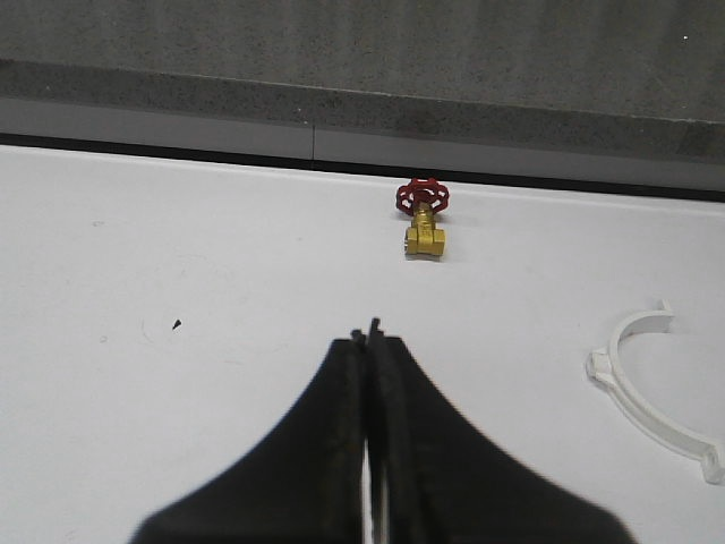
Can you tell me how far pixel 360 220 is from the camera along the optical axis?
1.792ft

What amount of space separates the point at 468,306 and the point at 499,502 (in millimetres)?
413

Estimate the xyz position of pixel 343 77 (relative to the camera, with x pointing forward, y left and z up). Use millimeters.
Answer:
(551, 19, 167)

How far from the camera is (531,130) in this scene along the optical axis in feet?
1.866

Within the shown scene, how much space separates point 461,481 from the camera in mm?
68

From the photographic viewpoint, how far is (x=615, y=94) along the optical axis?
580 mm

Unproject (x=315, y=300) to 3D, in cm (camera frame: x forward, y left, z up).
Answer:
(45.9, 4.0, -4.5)

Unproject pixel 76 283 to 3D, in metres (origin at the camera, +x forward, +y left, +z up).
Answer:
(0.453, 0.232, -0.030)

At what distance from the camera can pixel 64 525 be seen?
1.026ft

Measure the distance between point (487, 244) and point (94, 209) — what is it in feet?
1.227

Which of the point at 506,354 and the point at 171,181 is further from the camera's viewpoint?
the point at 171,181

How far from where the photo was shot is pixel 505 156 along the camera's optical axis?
1.951ft

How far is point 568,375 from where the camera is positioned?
1.382 feet

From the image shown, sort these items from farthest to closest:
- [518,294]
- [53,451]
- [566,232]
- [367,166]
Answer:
[367,166] > [566,232] > [518,294] > [53,451]

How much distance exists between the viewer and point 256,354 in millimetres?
413

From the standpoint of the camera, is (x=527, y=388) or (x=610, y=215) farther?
(x=610, y=215)

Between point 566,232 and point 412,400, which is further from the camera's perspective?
point 566,232

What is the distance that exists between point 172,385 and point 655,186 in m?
0.530

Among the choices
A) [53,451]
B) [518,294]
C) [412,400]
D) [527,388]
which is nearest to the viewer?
[412,400]

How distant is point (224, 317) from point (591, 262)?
0.337 metres

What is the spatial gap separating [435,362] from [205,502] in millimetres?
371

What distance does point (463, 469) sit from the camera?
72 millimetres

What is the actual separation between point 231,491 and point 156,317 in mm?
395
